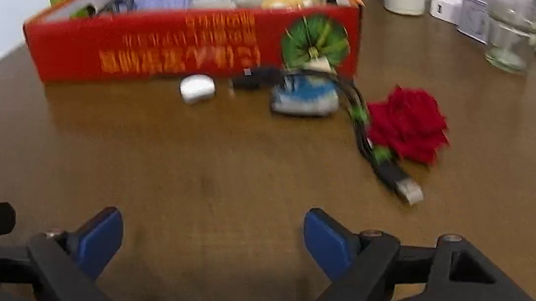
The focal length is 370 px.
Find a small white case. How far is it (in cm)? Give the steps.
Pixel: (197, 88)
Edges: (180, 93), (214, 83)
Size in pixels = sqrt((214 - 180)^2 + (93 - 83)^2) = 35 px
Real size: about 2.9 cm
Depth = focal length * real size / size in pixels = 370 * 2.9 / 35 = 30.7 cm
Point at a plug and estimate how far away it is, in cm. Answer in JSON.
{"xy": [390, 173], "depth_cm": 20.1}
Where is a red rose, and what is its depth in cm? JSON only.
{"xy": [408, 124], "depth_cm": 20.7}
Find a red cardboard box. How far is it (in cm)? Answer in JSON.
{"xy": [194, 48], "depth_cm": 31.3}
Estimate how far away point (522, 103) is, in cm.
25.8
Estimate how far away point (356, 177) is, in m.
0.213
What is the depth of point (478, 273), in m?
0.067
